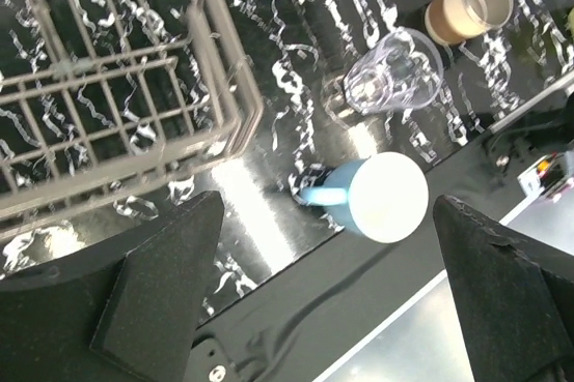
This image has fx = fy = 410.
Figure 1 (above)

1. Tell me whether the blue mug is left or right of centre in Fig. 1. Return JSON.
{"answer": "right"}
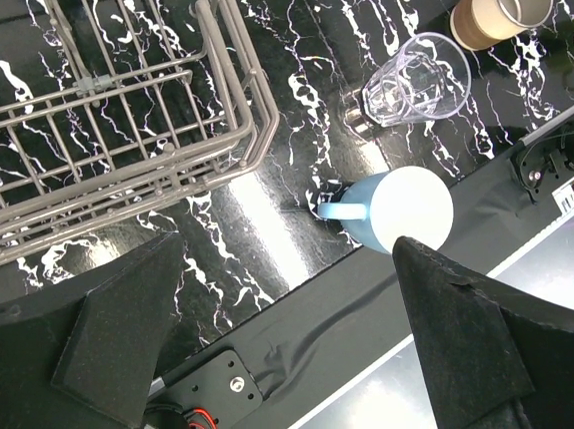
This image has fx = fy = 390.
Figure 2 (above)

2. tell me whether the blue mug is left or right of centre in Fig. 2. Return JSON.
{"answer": "right"}
